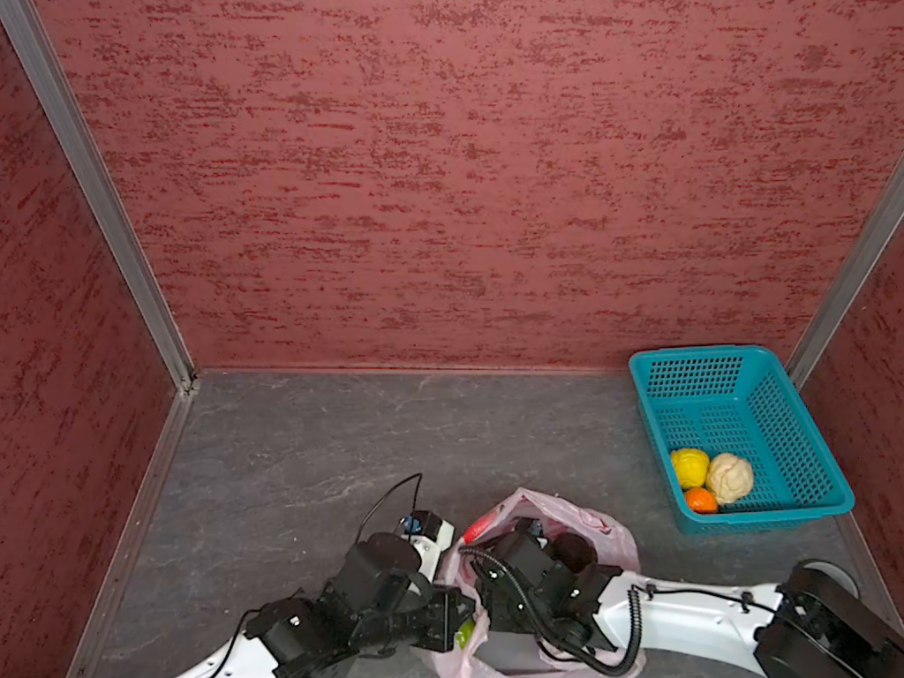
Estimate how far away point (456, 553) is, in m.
0.725
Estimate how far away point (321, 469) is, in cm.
109.7
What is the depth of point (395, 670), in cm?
87.3
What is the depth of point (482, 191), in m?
0.973
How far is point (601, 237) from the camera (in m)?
1.035
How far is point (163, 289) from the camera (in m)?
1.131
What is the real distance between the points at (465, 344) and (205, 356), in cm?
51.3
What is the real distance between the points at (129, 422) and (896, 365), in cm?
125.4
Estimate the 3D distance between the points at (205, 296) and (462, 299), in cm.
45.6
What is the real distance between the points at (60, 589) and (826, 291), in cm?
132.2
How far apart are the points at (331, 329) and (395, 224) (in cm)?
26.0
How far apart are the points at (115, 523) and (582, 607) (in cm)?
79.7
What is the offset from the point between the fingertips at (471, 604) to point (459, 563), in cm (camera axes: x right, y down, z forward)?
-1.5, -5.8, -4.3
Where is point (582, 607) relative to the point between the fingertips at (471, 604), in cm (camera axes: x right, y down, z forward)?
10.8, -3.3, -13.6
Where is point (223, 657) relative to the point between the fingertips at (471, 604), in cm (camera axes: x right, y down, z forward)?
-20.8, -2.3, -25.0
